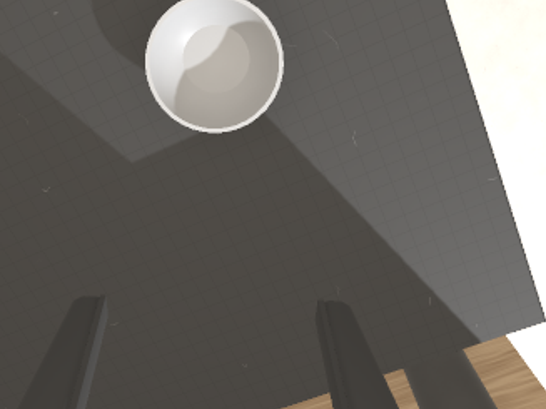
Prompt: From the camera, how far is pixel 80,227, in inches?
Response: Around 18.1 inches.

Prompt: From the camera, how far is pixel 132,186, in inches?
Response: Around 17.6 inches.

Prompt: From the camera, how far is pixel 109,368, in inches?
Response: Around 20.2 inches.

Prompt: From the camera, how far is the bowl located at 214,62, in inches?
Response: Around 16.2 inches.

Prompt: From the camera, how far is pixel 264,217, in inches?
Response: Around 18.3 inches.

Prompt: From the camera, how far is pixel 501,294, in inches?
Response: Around 19.7 inches.

